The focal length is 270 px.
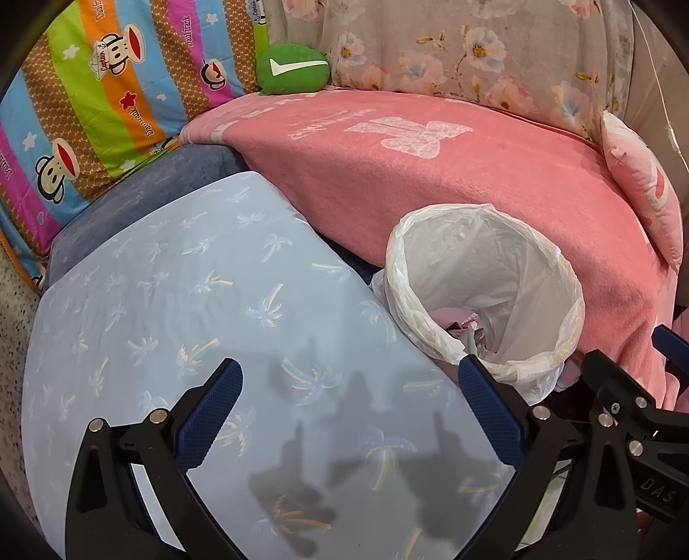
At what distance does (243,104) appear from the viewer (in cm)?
82.3

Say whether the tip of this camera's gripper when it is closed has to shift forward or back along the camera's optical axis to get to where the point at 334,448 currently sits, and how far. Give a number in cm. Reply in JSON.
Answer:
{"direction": "forward", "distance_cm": 3.9}

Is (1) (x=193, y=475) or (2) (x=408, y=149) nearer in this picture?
(1) (x=193, y=475)

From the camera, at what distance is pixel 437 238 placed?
36.0cm

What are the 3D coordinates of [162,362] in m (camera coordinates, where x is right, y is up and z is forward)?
(-0.194, -0.083, 0.215)

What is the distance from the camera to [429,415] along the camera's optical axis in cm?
18.1

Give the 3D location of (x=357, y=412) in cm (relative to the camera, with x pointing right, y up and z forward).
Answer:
(0.5, -10.0, 18.8)

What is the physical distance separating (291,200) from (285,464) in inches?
22.62

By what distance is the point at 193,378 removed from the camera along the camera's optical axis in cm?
20.6

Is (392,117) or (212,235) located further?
(392,117)

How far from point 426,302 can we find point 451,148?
29.1cm

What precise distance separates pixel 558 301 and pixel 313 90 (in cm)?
123.1

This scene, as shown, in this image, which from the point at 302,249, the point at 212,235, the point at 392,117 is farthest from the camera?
the point at 392,117

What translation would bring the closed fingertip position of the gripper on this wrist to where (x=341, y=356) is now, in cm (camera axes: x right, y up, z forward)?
(-0.7, -2.8, 8.9)

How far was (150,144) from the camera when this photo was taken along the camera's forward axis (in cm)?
69.5

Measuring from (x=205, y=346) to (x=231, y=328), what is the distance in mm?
34

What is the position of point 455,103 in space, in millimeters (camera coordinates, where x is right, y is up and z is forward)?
(353, 603, 693)

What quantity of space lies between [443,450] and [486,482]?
0.05 m

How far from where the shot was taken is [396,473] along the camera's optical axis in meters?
0.15

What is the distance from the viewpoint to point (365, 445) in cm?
16.9

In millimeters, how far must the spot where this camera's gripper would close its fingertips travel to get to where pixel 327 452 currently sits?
100

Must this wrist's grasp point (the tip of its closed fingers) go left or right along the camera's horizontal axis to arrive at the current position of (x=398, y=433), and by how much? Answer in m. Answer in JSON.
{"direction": "right", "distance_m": 0.036}

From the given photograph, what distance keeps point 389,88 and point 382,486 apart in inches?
48.33

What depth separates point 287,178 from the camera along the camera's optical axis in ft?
1.91

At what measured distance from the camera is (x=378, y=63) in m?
0.82

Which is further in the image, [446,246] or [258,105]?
[258,105]

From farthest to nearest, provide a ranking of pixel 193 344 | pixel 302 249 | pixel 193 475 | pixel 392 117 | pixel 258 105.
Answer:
pixel 258 105, pixel 392 117, pixel 302 249, pixel 193 344, pixel 193 475
